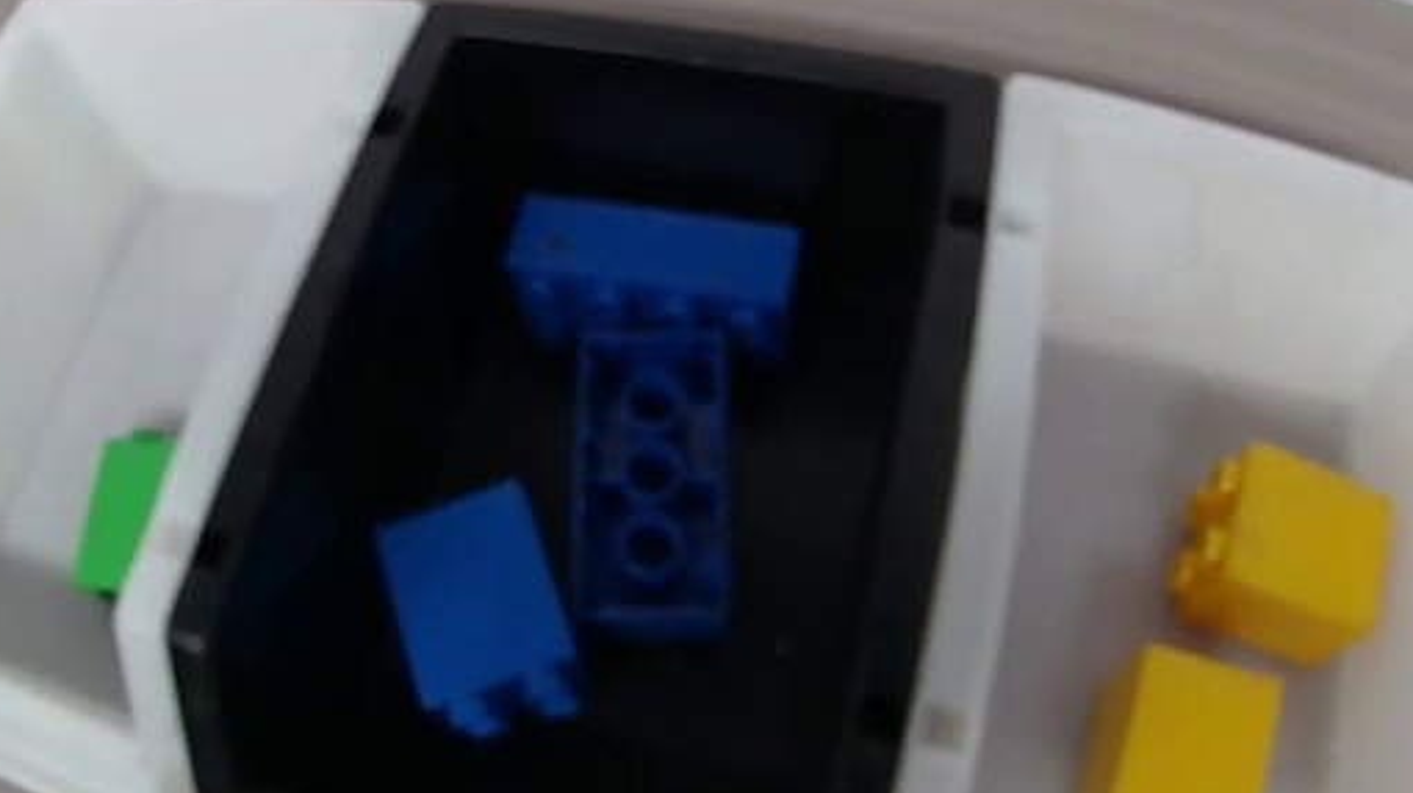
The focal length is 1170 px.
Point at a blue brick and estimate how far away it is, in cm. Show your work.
Pixel: (646, 386)
Edges: (652, 334), (652, 639)
Size in pixels = 639 − 334 = 305 px
Real size ≈ 6.7 cm
Distance from the camera = focal length × real size ÷ size in pixels = 1170 × 6.7 ÷ 305 = 25.7 cm
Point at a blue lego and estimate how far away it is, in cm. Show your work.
Pixel: (477, 611)
Edges: (448, 503), (510, 719)
Size in pixels = √((510 − 448)² + (719 − 503)²) = 225 px
Real size ≈ 4.5 cm
Distance from the camera = focal length × real size ÷ size in pixels = 1170 × 4.5 ÷ 225 = 23.4 cm
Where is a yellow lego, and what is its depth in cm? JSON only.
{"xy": [1286, 564], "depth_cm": 20.6}
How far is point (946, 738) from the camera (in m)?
0.162
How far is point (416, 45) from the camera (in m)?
0.226
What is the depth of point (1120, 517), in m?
0.246
